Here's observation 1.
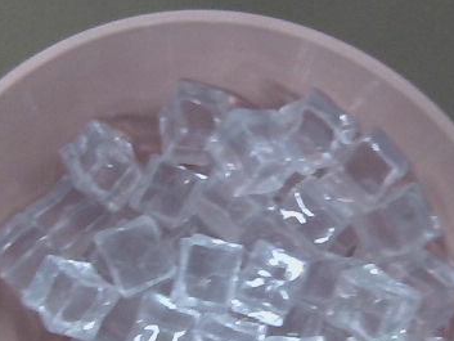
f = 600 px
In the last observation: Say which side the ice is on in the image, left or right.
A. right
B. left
B

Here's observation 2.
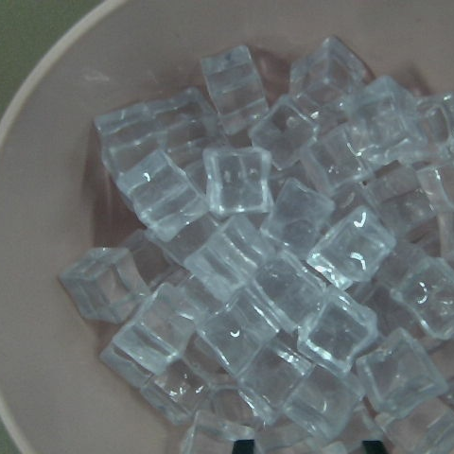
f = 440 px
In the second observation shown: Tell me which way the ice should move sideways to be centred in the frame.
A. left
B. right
B

